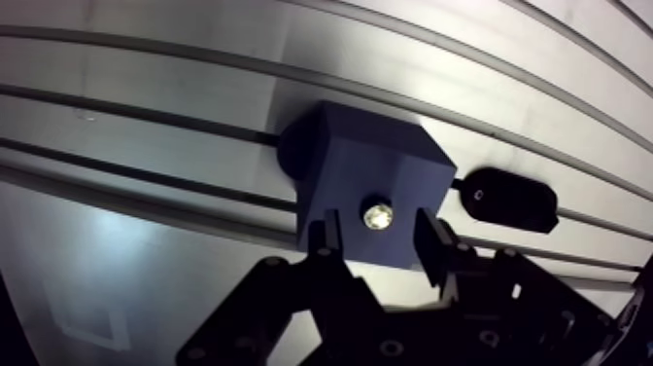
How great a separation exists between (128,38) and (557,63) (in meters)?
0.322

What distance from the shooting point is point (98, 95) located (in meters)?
0.236

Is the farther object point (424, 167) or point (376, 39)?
point (376, 39)

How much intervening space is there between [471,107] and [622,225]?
268 millimetres

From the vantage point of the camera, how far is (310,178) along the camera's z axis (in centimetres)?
22.7

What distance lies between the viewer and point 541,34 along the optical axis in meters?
0.225

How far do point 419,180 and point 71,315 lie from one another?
1.244 ft

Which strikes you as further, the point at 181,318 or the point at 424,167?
the point at 181,318

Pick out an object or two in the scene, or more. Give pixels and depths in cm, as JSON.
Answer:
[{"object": "blue block", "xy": [374, 161], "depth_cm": 19.4}]

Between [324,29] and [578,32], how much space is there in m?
0.206

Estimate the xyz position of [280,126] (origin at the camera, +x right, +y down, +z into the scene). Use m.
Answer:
(-0.022, -0.042, 0.256)

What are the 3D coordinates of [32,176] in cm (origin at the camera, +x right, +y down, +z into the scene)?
(-24.7, -0.9, 26.2)

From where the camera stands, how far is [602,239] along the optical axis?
1.066 feet

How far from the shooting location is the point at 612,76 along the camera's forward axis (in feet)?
0.781

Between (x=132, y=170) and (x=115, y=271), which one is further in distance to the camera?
(x=115, y=271)

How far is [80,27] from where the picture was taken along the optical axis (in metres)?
0.210

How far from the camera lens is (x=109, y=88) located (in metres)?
0.234

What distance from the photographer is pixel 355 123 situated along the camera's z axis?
218mm
